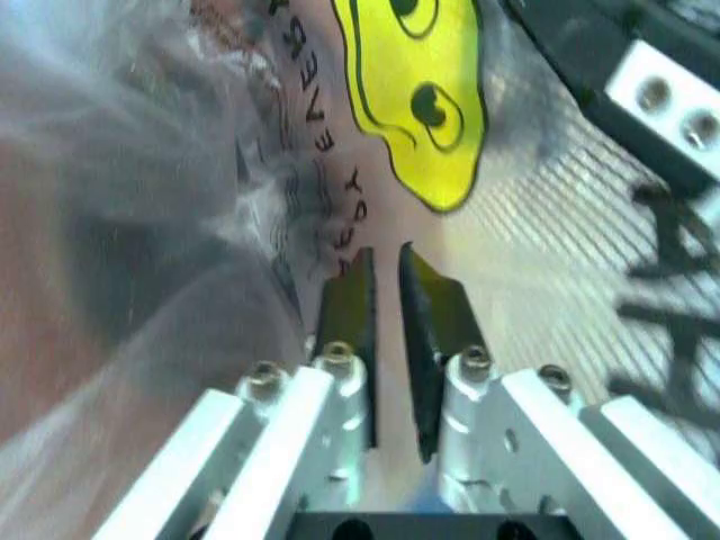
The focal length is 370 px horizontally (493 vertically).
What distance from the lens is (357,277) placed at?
0.405 feet
